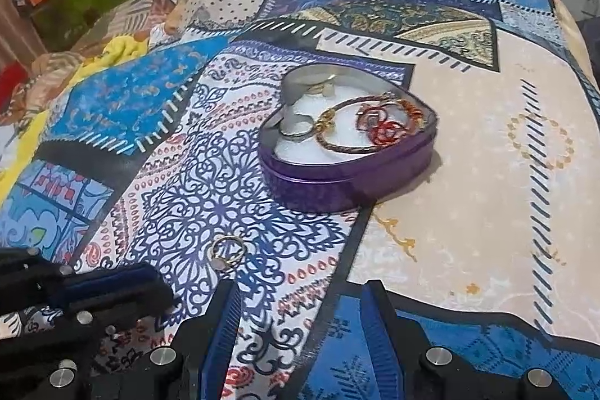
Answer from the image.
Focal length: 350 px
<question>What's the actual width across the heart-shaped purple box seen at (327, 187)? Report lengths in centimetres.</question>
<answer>Approximately 9.7 cm.</answer>
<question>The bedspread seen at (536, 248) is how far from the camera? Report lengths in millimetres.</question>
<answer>Approximately 153 mm.</answer>
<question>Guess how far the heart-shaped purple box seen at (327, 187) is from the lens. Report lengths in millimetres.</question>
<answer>Approximately 170 mm.</answer>
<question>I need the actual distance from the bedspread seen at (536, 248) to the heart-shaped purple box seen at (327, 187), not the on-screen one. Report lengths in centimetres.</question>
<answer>Approximately 11.9 cm.</answer>
